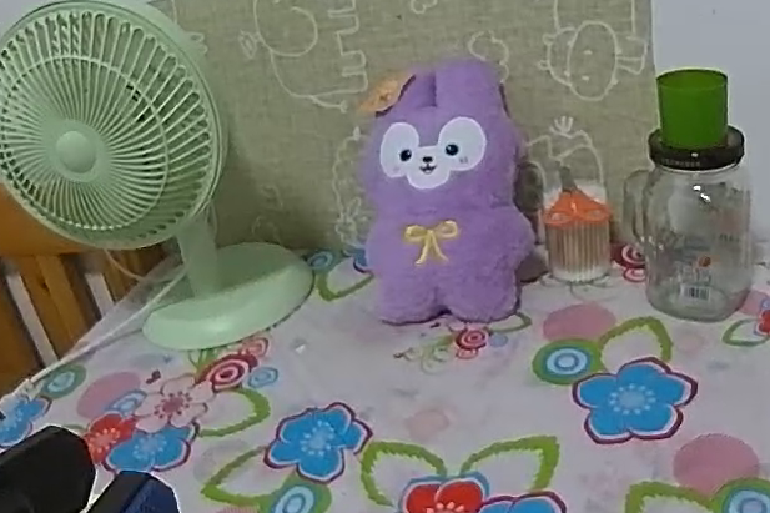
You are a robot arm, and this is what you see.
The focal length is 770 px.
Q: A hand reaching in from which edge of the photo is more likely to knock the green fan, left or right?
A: left
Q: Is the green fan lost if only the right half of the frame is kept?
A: yes
